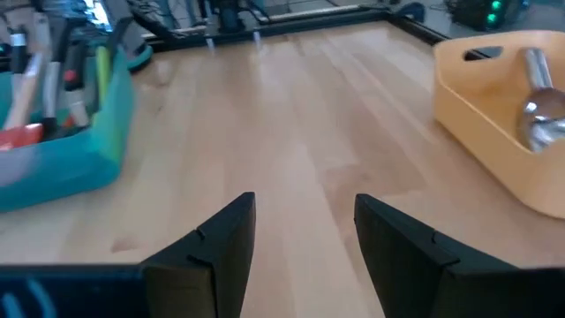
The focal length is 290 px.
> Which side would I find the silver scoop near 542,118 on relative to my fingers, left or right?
right
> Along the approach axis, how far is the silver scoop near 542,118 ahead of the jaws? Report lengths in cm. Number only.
15.6
